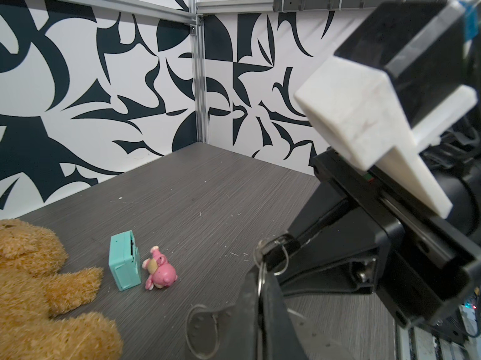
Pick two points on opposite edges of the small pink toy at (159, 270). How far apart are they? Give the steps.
Actual size: about 6.4 cm
Opposite edges: (156, 246), (162, 287)
Apparent size = sqrt((162 - 156)^2 + (287 - 246)^2) = 41 px
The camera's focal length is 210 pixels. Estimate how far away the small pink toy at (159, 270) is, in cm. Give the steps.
Distance = focal length * actual size / apparent size = 210 * 6.4 / 41 = 32.8 cm
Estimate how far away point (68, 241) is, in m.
0.40
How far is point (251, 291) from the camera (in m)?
0.08
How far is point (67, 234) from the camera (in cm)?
41.2
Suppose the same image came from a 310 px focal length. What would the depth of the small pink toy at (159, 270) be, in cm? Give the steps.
Distance = focal length * actual size / apparent size = 310 * 6.4 / 41 = 48.4 cm
